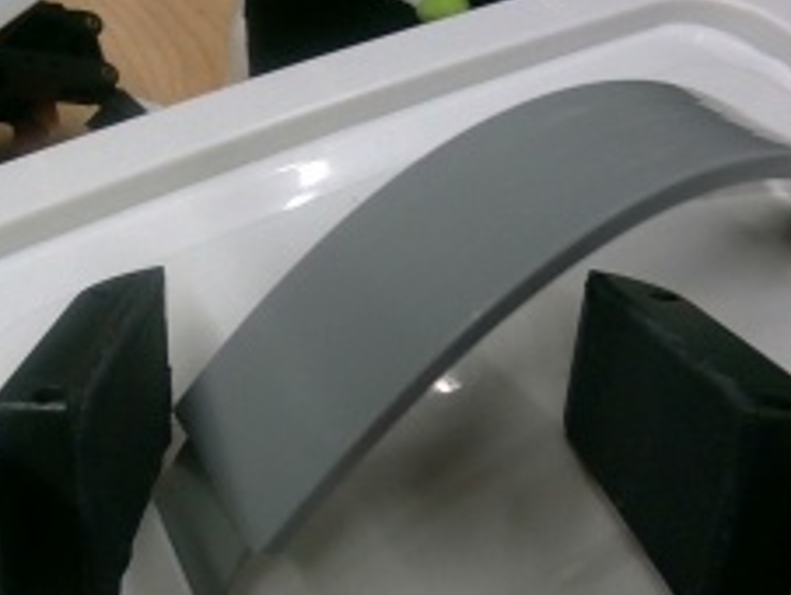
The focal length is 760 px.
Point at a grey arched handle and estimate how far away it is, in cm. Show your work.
Location: (582, 162)
Opposite edges: (187, 452), (781, 144)
Apparent size = sqrt((781 - 187)^2 + (452 - 144)^2) = 669 px
Real size: about 8.1 cm
Depth = focal length * real size / apparent size = 760 * 8.1 / 669 = 9.2 cm
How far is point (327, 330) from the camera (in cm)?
9.2
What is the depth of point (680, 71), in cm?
17.2
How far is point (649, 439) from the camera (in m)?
0.078
